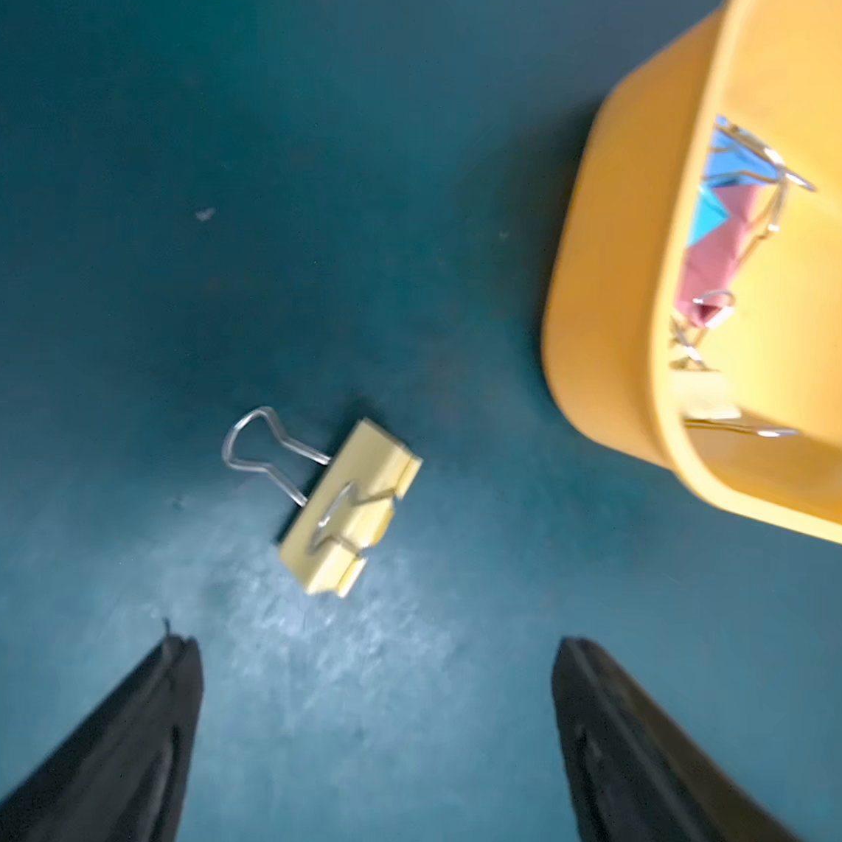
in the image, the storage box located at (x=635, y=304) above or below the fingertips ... above
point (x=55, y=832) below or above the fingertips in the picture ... below
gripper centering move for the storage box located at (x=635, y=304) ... 2.8 inches to the right, 1.8 inches up
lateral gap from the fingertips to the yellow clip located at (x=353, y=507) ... 0.3 inches to the left
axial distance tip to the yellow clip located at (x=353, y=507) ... 2.5 inches
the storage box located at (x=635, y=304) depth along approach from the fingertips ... 2.7 inches
